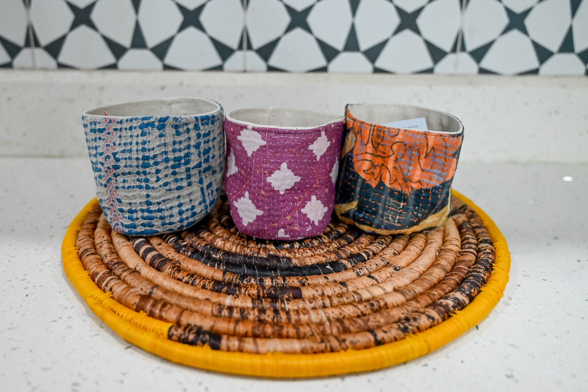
Given the spot at (362, 327) and the paper price tag, the farther one from the lens is the paper price tag.
As the crow flies, the purple kantha basket @ (281, 170) to the paper price tag @ (409, 124) is 0.128m.
The distance from the camera to the purple kantha basket @ (281, 170) is 0.428m.
The depth of the coiled rope mat @ (288, 293) is 0.390m.
By my estimate, the blue and white kantha basket @ (157, 162) is 0.424m from the camera.
The distance of the coiled rope mat @ (288, 293) from the blue and white kantha basket @ (157, 162) is about 0.140m.
